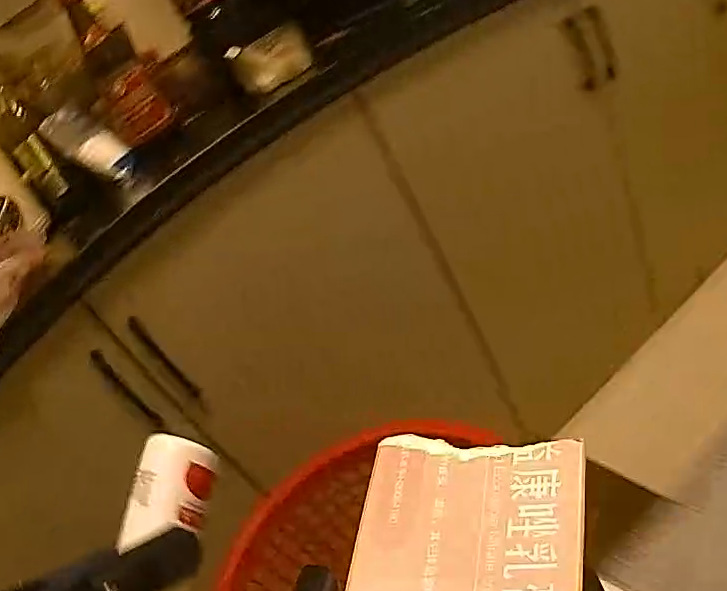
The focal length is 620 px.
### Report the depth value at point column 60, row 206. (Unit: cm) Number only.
79.5

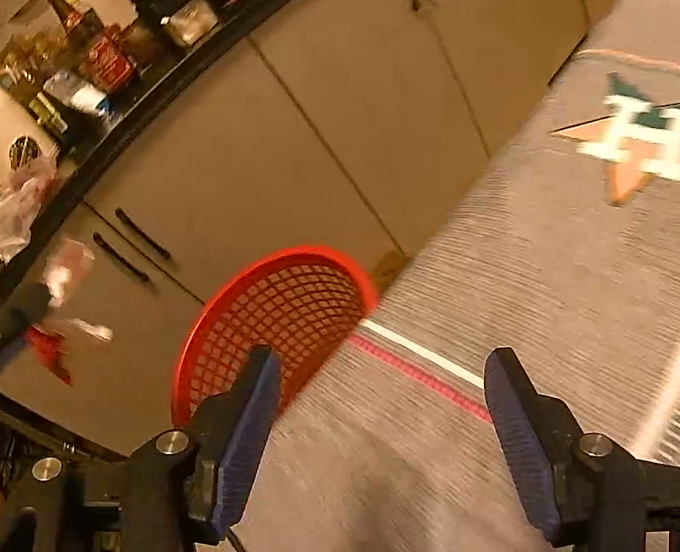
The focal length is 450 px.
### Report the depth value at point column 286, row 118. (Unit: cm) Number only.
79.5

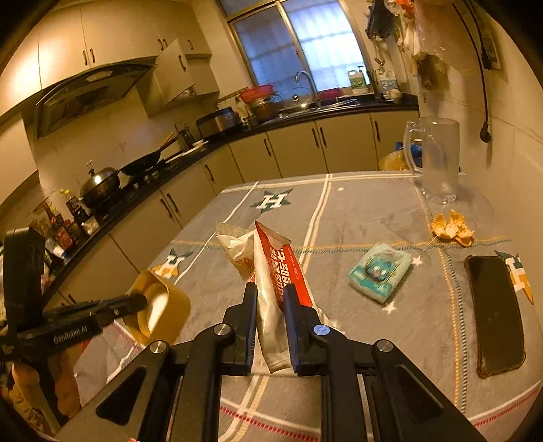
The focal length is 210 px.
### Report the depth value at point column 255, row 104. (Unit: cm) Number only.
156.6

